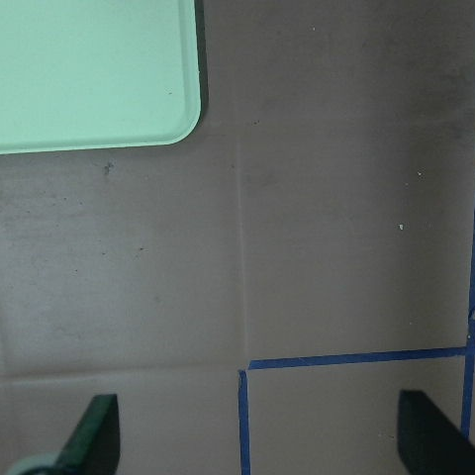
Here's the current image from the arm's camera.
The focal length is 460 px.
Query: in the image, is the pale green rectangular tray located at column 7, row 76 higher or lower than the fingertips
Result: Higher.
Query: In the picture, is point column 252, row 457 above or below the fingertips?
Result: Below.
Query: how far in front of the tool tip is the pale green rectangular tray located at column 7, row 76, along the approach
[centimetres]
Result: 26.6 centimetres.
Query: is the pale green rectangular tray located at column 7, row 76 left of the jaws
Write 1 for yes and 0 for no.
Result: 1
